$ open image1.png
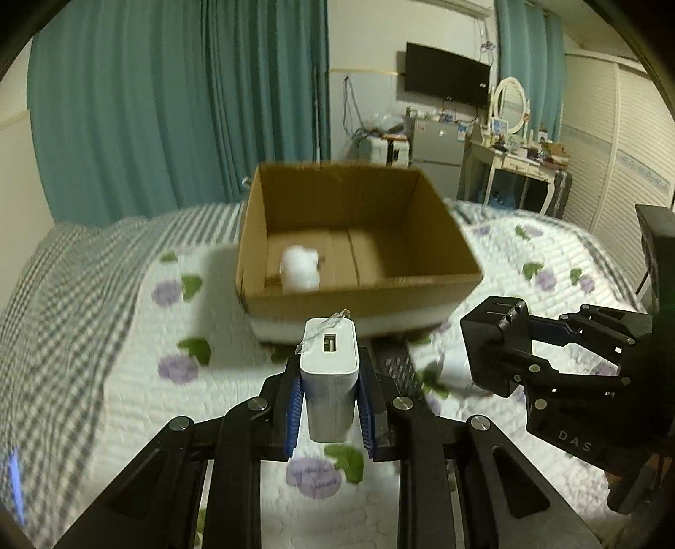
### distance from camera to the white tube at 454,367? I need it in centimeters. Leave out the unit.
23.3

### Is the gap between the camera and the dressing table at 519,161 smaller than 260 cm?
Yes

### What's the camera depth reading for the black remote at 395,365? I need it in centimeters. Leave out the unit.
25.3

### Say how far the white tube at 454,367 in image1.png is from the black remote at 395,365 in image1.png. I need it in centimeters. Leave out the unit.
6.3

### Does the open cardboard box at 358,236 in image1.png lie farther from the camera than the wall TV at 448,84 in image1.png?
No

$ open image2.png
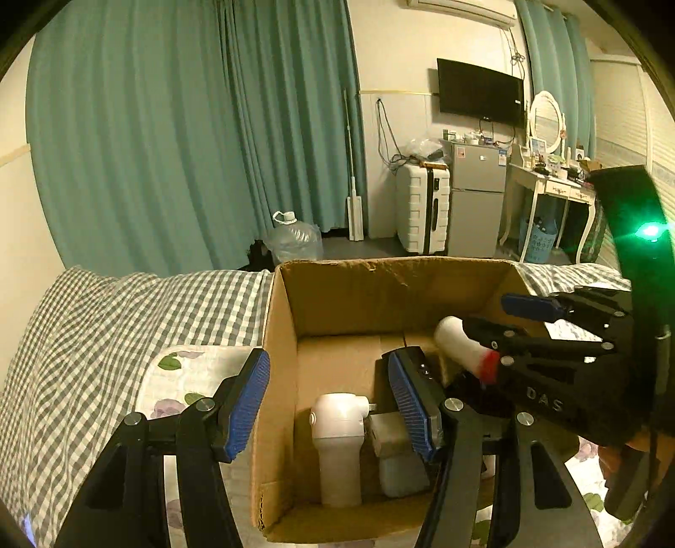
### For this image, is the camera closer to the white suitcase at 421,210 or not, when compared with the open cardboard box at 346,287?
No

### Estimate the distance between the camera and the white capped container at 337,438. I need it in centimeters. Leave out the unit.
17.2

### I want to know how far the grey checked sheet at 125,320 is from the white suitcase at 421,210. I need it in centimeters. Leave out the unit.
155.7

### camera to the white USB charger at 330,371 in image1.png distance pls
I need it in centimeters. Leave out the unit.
9.4

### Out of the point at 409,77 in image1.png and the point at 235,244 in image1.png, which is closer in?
point at 235,244 in image1.png

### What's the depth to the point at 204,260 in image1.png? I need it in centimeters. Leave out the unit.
34.2

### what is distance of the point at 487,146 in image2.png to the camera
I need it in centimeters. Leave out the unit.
121.2

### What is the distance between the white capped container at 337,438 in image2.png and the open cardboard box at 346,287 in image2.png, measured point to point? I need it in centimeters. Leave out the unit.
12.4

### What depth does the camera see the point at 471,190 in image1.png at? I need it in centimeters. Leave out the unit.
186.8

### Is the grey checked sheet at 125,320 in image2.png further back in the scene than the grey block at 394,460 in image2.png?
Yes

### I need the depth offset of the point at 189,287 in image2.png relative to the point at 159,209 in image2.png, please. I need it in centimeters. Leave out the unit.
-57.0

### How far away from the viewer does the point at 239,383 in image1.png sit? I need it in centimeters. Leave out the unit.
23.8

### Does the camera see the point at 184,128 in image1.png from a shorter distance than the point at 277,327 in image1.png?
No

